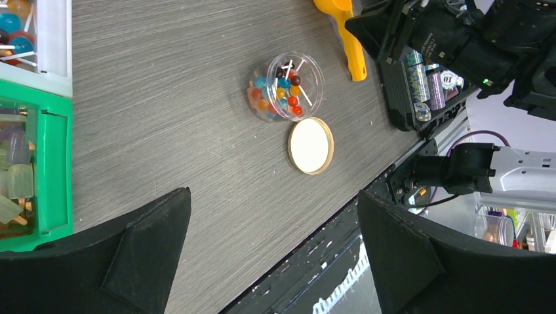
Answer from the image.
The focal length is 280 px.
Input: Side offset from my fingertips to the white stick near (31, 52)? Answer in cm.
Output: That's 19.0 centimeters left.
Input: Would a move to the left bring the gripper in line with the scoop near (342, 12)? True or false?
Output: false
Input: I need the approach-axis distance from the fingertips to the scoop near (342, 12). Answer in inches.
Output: Estimated 13.8 inches.
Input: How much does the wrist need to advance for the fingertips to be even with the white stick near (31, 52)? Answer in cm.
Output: 12.3 centimeters more.
